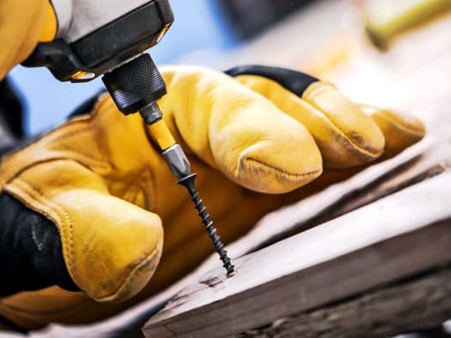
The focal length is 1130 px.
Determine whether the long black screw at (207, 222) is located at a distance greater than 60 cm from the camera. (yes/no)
no
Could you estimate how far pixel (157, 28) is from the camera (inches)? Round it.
16 in.
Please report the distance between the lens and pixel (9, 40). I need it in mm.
Somewhere near 387 mm.
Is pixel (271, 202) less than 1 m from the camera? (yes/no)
yes
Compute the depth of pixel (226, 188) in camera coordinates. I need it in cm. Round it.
About 48 cm from the camera.
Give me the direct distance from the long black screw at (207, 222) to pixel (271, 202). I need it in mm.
Straight line: 64 mm.
